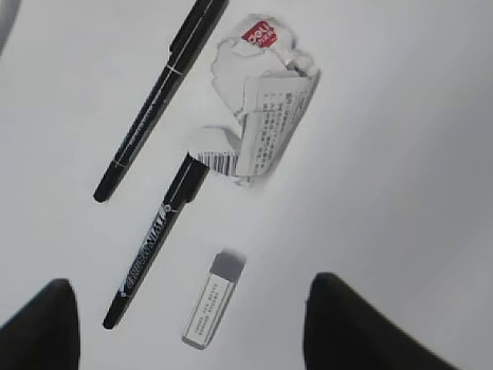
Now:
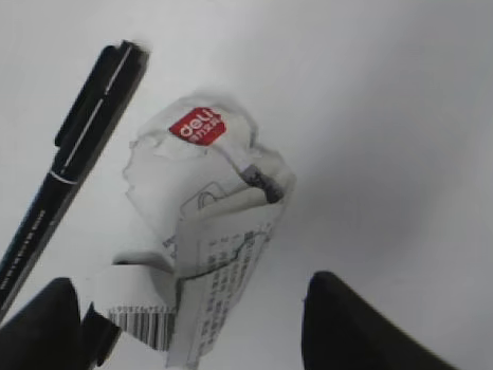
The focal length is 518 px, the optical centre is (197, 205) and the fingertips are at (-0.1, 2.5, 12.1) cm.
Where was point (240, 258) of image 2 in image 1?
[282, 110]
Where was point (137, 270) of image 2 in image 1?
[217, 130]
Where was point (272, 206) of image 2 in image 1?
[302, 79]
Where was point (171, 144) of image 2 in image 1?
[243, 44]
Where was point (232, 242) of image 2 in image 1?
[278, 97]
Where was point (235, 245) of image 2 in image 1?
[280, 100]
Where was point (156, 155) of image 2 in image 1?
[232, 52]
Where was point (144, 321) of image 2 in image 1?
[220, 160]
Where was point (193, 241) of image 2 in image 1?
[254, 91]
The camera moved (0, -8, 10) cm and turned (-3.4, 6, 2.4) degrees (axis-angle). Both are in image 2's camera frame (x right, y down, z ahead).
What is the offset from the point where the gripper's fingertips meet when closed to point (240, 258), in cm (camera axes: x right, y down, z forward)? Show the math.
In image 1: (282, 110)
Lens distortion: small
Corrected for the turn = (282, 110) rotated by (3.4, -6, -2.4) degrees = (223, 77)
Parallax in y = 77 - 258 = -181 px
Pixels from centre = 77 - 205 = -128 px
Depth = (focal length * move down - pixels from centre * move ahead) / parallax = (518 * (-8) - (-128) * 10) / (-181) = (-4144 - (-1280)) / (-181) = -2864 / (-181) = 15.8 cm
Right of the camera = (x - centre x) * depth / focal length = (240 - 197) * 15.8 / 518 = 1.3 cm
Down from the camera = (y - centre y) * depth / focal length = (258 - 205) * 15.8 / 518 = 1.6 cm
Offset = (right, down, depth) - fingertips = (1.3, 1.6, 15.8) - (-0.1, 2.5, 12.1) = (1.4, -0.9, 3.7) cm
Between the fingers? no
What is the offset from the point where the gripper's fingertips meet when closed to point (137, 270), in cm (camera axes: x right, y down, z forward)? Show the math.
In image 1: (217, 130)
Lens distortion: small
Corrected for the turn = (217, 130) rotated by (3.4, -6, -2.4) degrees = (159, 98)
Parallax in y = 98 - 270 = -172 px
Pixels from centre = 98 - 205 = -107 px
Depth = (focal length * move down - pixels from centre * move ahead) / parallax = (518 * (-8) - (-107) * 10) / (-172) = (-4144 - (-1070)) / (-172) = -3074 / (-172) = 17.9 cm
Right of the camera = (x - centre x) * depth / focal length = (137 - 197) * 17.9 / 518 = -2.1 cm
Down from the camera = (y - centre y) * depth / focal length = (270 - 205) * 17.9 / 518 = 2.2 cm
Offset = (right, down, depth) - fingertips = (-2.1, 2.2, 17.9) - (-0.1, 2.5, 12.1) = (-2.0, -0.3, 5.8) cm
Between the fingers? no
